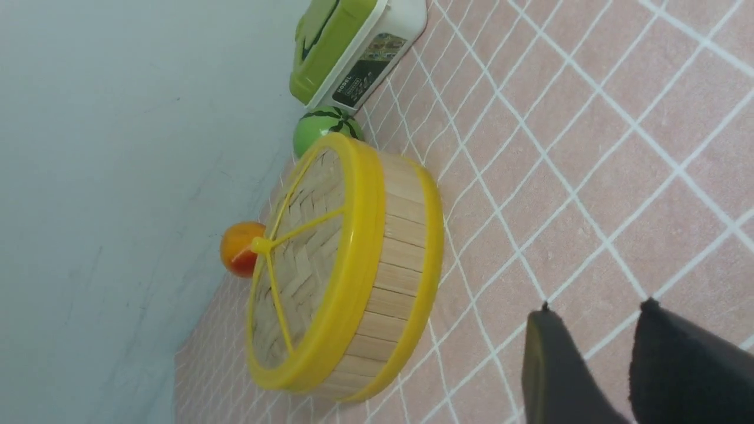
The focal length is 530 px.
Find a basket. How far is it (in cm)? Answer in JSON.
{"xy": [349, 248], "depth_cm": 36.6}
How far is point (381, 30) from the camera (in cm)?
53.3
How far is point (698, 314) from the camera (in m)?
0.22
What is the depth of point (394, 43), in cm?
55.0
